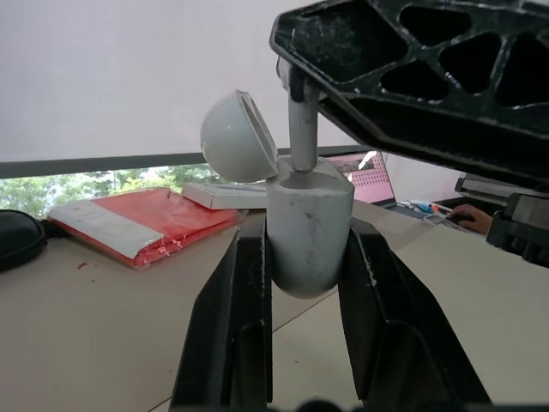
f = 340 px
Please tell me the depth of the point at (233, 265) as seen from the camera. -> ~0.071 metres
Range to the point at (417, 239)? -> ~0.517 metres
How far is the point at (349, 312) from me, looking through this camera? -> ~0.075 metres
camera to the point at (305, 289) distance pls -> ~0.080 metres
